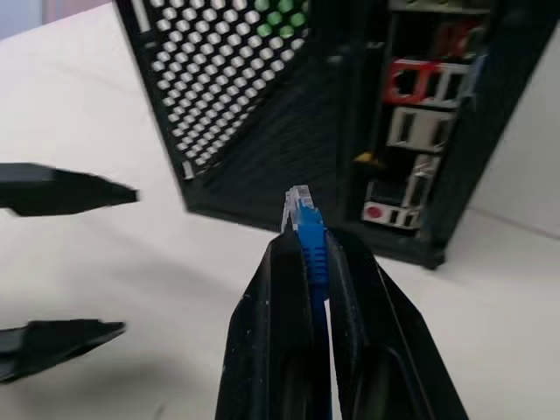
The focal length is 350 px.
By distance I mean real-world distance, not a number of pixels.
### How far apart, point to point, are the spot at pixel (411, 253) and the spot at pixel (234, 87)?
approximately 6.0 inches

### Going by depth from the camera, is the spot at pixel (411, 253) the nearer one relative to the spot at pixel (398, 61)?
no

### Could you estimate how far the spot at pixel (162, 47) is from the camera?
approximately 6.9 inches

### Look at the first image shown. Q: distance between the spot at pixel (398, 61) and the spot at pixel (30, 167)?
approximately 6.7 inches

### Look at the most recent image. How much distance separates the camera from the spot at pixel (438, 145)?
approximately 6.6 inches

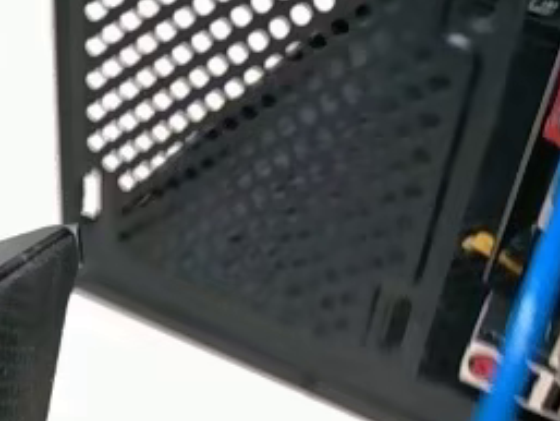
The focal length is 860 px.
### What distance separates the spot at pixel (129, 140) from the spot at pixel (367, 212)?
approximately 2.9 inches

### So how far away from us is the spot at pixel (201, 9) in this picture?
approximately 8.4 inches

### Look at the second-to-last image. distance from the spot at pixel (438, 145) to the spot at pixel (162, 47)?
approximately 5.8 inches

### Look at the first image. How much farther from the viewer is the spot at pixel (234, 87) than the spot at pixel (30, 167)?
approximately 1.0 inches

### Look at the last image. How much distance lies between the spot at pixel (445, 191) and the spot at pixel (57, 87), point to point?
approximately 4.5 inches

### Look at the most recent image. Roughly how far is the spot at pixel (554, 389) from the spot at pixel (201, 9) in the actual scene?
approximately 5.5 inches

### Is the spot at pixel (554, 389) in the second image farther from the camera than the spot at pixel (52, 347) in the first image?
yes

